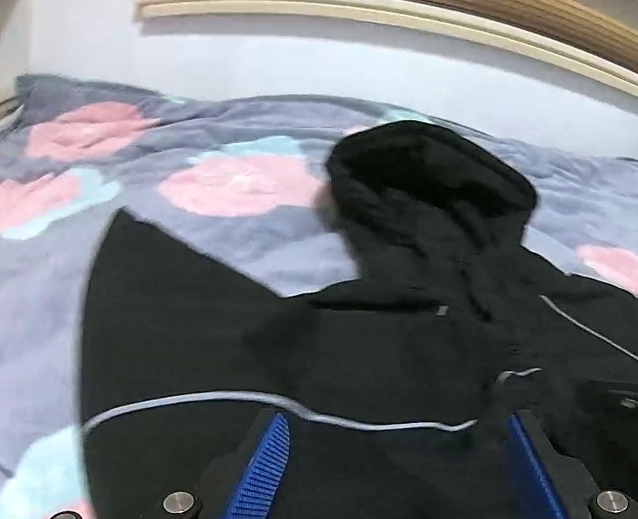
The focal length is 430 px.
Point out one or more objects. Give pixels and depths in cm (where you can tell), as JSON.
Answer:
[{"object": "black hooded jacket", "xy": [382, 358]}, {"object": "hood", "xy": [430, 178], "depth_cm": 54.7}]

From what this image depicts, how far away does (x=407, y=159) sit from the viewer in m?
0.54

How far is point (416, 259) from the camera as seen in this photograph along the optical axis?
41.9 centimetres

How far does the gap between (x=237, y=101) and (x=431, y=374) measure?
0.77 meters

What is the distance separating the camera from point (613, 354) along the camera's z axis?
0.34m

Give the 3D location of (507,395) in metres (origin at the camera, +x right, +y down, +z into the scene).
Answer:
(0.145, 0.105, 0.296)

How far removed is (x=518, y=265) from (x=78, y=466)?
46.0cm

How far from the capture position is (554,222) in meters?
0.63

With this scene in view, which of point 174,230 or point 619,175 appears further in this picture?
point 619,175

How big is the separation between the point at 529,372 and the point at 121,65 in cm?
100.3

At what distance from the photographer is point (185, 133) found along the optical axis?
0.77 m

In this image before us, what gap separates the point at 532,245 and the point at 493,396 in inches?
12.76

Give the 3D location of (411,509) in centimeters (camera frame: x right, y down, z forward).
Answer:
(4.7, 14.0, 20.6)

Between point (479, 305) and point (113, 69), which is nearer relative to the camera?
point (479, 305)

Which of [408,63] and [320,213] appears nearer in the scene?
[320,213]

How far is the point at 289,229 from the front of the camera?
503mm

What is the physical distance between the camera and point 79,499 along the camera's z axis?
0.658 feet

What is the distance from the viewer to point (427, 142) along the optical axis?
524 millimetres
